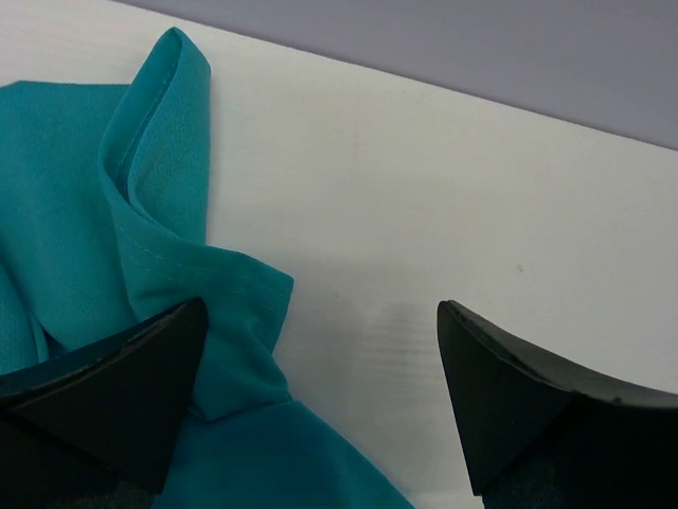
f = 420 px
- What is the depth value of pixel (632, 183)? Answer in a sentence.
- It's 24.2 cm away.
- What is the depth value of pixel (460, 378)? Answer in a sentence.
- It's 12.2 cm away.
- What is the depth value of pixel (260, 368)? Answer in a sentence.
- It's 14.9 cm away.
- What is the depth value of pixel (641, 351)? Answer in a sentence.
- It's 22.1 cm away.
- What is the depth value of pixel (157, 253)? Answer in a sentence.
- It's 14.0 cm away.
